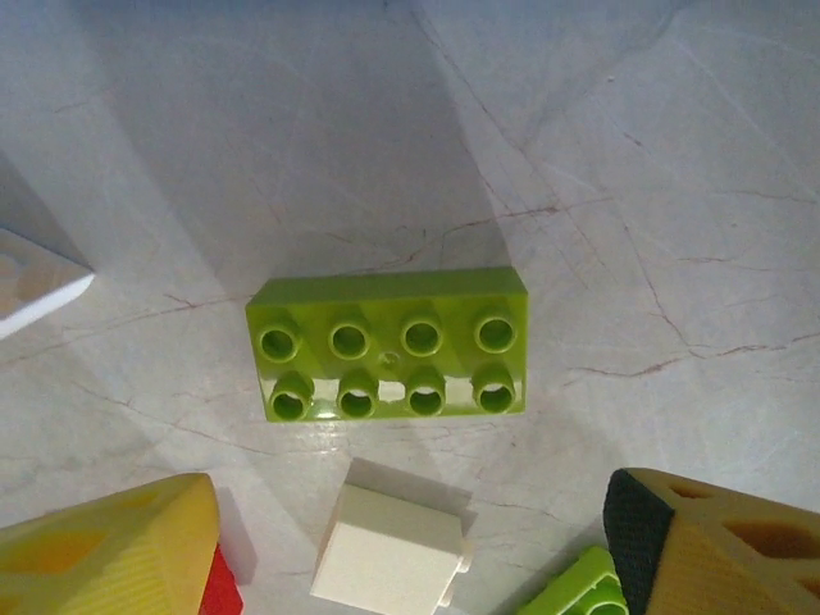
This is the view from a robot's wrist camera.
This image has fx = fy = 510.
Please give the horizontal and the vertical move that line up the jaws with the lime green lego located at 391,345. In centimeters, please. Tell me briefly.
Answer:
Just 0.4 centimetres left and 1.5 centimetres up.
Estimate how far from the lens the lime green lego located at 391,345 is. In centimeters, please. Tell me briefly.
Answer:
11.4 centimetres, roughly.
